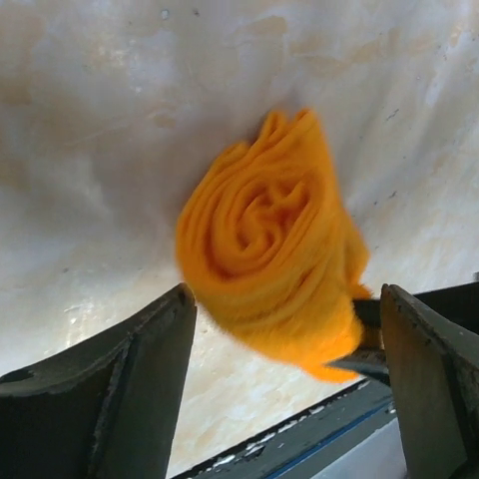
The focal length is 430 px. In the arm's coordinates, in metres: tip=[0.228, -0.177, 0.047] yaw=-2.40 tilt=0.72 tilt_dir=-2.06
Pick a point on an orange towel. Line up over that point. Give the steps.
Orange towel: pixel (271, 251)
Where the gripper would land: (223, 240)
Offset right in the picture ≈ -0.001 m
Offset up in the picture ≈ 0.018 m, after correcting for the viewing angle (in raw pixels, the point is below the landing spot)
Picture right, in the arm's axes = (cos(yaw), sin(yaw)) = (cos(-2.40), sin(-2.40)) = (-0.737, -0.675)
Picture up, in the arm's axes = (-sin(yaw), cos(yaw)) = (0.675, -0.737)
Move = offset right * picture right + offset up * picture up = -0.001 * (-0.737, -0.675) + 0.018 * (0.675, -0.737) = (0.013, -0.013) m
Goal = tip + move = (0.228, -0.177) + (0.013, -0.013) = (0.241, -0.190) m
Distance to move = sqrt(0.013^2 + (-0.013)^2) = 0.018 m
Lined up before moving (within 0.02 m)? 0.018 < 0.02, so yes
